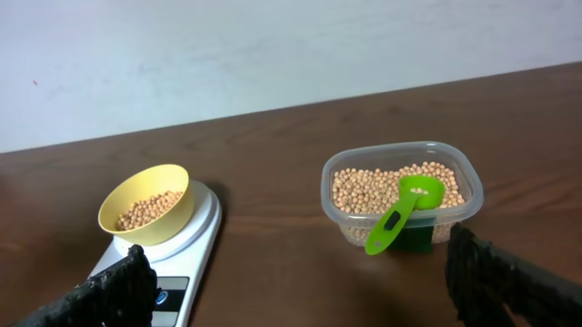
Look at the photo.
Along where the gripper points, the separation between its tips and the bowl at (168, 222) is 216 millimetres.
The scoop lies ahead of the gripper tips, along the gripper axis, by 160 millimetres.
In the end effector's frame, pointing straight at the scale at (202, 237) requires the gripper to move down.
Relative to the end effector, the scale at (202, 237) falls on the left.
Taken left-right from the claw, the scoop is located 108 millimetres to the right.
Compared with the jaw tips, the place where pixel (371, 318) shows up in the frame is lower.
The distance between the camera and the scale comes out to 383 millimetres.
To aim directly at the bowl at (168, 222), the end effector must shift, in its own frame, down.
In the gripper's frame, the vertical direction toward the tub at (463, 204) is down.
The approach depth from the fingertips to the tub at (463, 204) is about 164 millimetres.
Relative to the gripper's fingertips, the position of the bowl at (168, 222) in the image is higher.
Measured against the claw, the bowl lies left.
